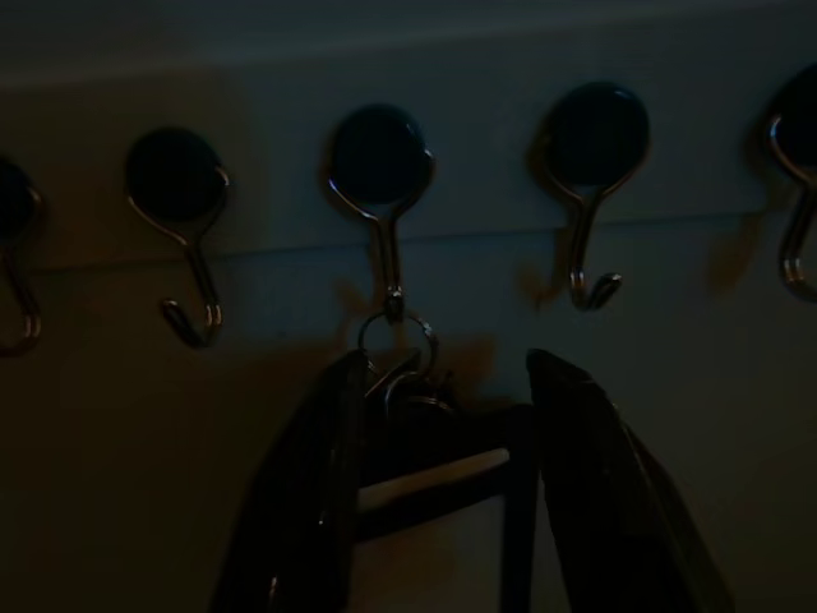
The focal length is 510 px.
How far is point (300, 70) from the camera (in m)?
0.099
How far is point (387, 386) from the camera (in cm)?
12.6
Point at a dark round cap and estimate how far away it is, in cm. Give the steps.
Location: (174, 179)
Edge pixels: (127, 184), (220, 165)
Size in pixels = √((220 − 127)² + (184 − 165)²) = 95 px
Real size ≈ 1.9 cm
Depth = focal length × real size ÷ size in pixels = 510 × 1.9 ÷ 95 = 10.2 cm
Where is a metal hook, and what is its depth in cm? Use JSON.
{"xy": [793, 243], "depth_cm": 11.4}
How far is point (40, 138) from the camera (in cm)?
10.4
